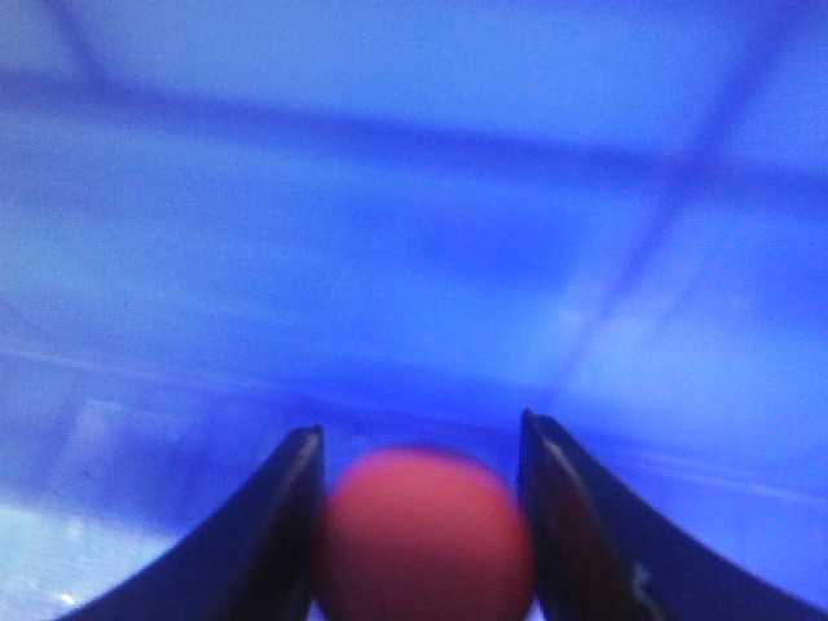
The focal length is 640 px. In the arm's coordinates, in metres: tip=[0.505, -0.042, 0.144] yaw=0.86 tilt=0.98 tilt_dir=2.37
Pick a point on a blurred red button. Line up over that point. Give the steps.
Blurred red button: at (424, 537)
Spot straight below the gripper: (426, 470)
Error right in the image ≈ -0.002 m
Error up in the image ≈ -0.015 m
Image right, in the arm's axes = (cos(yaw), sin(yaw)) = (cos(0.86), sin(0.86)) = (0.652, 0.758)
Image up, in the arm's axes = (-sin(yaw), cos(yaw)) = (-0.758, 0.652)
Move = error right × image right + error up × image up = -0.002 × (0.652, 0.758) + (-0.015) × (-0.758, 0.652) = (0.010, -0.011) m
Goal = tip + move = (0.505, -0.042) + (0.010, -0.011) = (0.515, -0.053) m
Distance to move = √(0.010² + (-0.011)²) = 0.015 m
Already lined up (within 0.02 m)? 0.015 < 0.02, so yes
